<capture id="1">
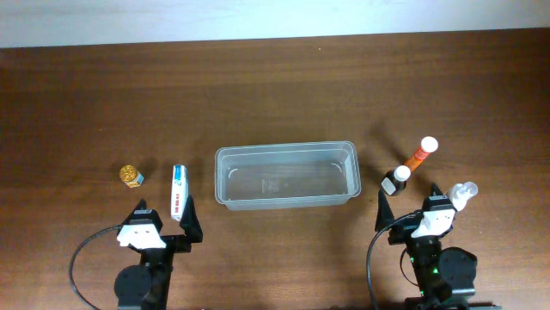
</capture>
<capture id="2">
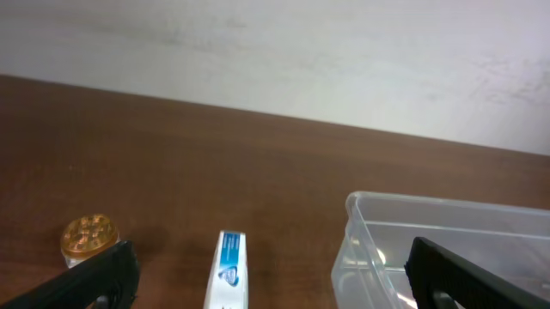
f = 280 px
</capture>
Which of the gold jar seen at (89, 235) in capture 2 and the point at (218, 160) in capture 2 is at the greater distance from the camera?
point at (218, 160) in capture 2

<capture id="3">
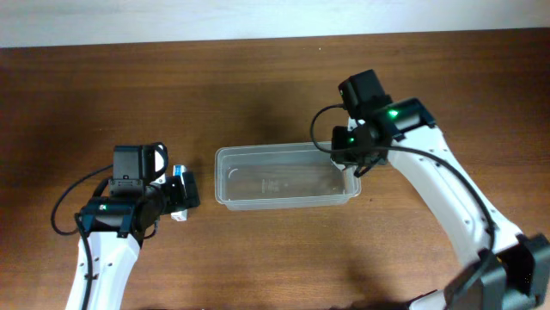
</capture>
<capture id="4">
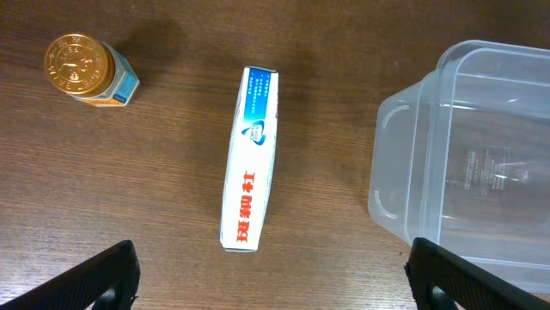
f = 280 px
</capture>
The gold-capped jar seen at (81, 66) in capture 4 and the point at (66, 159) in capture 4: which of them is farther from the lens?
point at (66, 159) in capture 4

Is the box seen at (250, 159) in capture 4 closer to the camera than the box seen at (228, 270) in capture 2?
yes

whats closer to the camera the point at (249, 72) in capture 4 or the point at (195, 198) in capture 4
point at (249, 72) in capture 4

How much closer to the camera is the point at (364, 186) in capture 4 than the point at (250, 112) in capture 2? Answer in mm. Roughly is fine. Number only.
372

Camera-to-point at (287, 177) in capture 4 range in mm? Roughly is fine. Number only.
239

